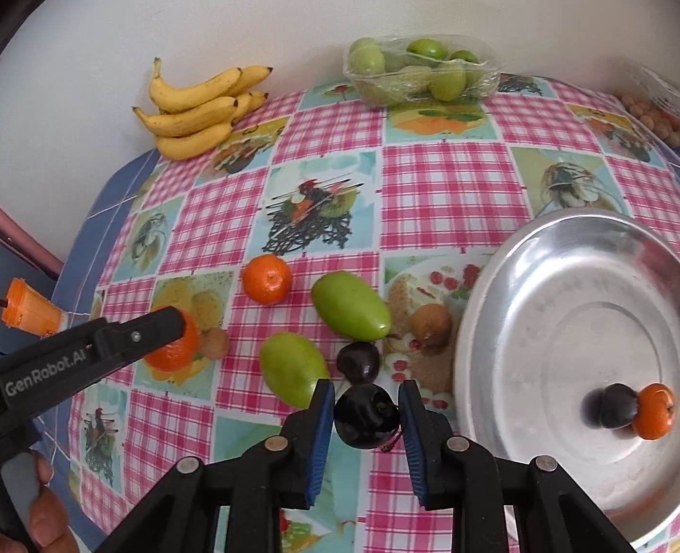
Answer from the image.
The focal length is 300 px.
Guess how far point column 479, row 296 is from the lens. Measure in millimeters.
Maybe 150 millimeters.
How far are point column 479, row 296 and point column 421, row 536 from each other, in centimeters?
Roughly 14.9 centimeters in a straight line.
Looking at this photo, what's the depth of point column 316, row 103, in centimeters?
Point column 316, row 103 sits about 36.9 centimeters away.
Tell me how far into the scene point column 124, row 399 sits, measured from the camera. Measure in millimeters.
The camera is 230 millimeters from point column 124, row 399.
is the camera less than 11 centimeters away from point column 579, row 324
No.
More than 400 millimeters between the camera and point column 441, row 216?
No.
